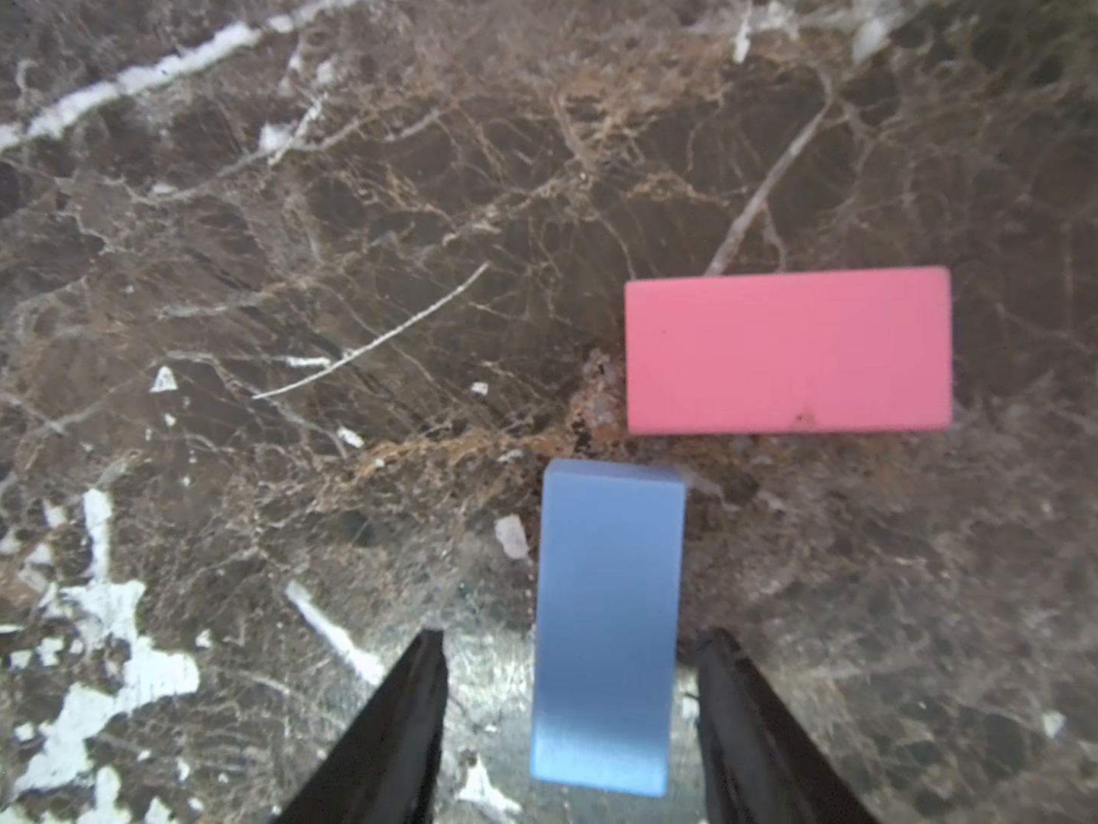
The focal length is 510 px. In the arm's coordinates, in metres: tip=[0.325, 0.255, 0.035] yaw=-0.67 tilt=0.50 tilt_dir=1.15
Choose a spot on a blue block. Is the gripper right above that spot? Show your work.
Blue block: at (607, 622)
Going straight down, the gripper lands at: (575, 641)
Offset right in the picture ≈ 0.006 m
Offset up in the picture ≈ 0.004 m
Picture right, in the arm's axes = (cos(yaw), sin(yaw)) = (cos(-0.67), sin(-0.67)) = (0.784, -0.621)
Picture up, in the arm's axes = (-sin(yaw), cos(yaw)) = (0.621, 0.784)
Move = offset right × picture right + offset up × picture up = 0.006 × (0.784, -0.621) + 0.004 × (0.621, 0.784) = (0.007, -0.001) m
Goal = tip + move = (0.325, 0.255) + (0.007, -0.001) = (0.332, 0.254) m
Length of the move = √(0.007² + (-0.001)²) = 0.007 m
Lined up (within 0.02 m)? 0.007 < 0.02, so yes
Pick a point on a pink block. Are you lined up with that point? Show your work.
Pink block: at (786, 351)
Going straight down, the gripper lands at: (575, 641)
Offset right in the picture ≈ 0.040 m
Offset up in the picture ≈ 0.054 m
Picture right, in the arm's axes = (cos(yaw), sin(yaw)) = (cos(-0.67), sin(-0.67)) = (0.784, -0.621)
Picture up, in the arm's axes = (-sin(yaw), cos(yaw)) = (0.621, 0.784)
Move = offset right × picture right + offset up × picture up = 0.040 × (0.784, -0.621) + 0.054 × (0.621, 0.784) = (0.065, 0.017) m
Goal = tip + move = (0.325, 0.255) + (0.065, 0.017) = (0.390, 0.272) m
Length of the move = √(0.065² + 0.017²) = 0.067 m
Lined up (within 0.02 m)? 0.067 ≥ 0.02, so no
